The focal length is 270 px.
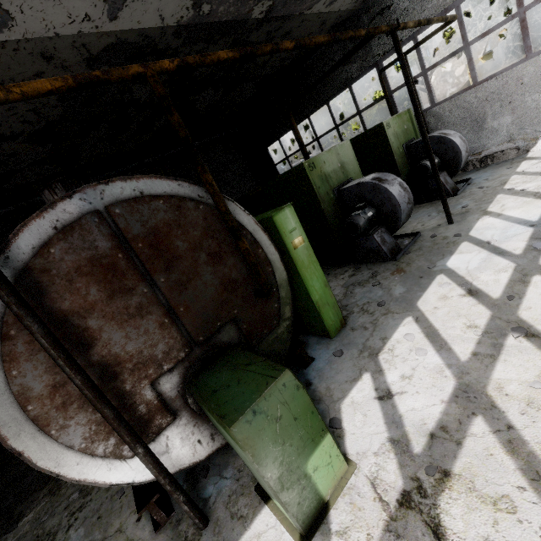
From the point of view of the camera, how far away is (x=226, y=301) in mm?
3684

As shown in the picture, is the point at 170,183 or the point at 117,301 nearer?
the point at 117,301

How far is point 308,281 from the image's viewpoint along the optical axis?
4598mm

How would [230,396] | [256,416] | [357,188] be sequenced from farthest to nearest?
[357,188] → [230,396] → [256,416]

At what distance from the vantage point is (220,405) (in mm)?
2525

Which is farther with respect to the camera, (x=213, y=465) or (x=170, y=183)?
(x=213, y=465)

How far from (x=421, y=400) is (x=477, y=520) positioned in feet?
3.70

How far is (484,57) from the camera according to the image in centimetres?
2330

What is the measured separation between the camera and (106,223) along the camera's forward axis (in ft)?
9.60

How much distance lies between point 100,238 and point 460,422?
13.6 ft

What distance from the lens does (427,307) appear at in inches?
175

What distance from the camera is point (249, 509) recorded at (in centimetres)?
290

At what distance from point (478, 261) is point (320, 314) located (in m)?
3.03

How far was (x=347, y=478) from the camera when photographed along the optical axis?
2707 mm

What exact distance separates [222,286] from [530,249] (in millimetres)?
5081

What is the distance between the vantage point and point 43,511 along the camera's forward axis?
14.4 ft

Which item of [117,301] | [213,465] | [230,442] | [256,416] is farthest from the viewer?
[213,465]

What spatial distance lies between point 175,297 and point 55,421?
1622 mm

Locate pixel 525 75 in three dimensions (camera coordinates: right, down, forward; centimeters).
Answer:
(749, -572, 795)

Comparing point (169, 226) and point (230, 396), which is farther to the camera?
point (169, 226)

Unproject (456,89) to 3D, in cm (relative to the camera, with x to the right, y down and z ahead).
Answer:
(1811, -1770, 2641)

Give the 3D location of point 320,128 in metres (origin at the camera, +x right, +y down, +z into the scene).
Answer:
(4.17, -11.81, 22.42)

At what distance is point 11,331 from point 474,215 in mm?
8617
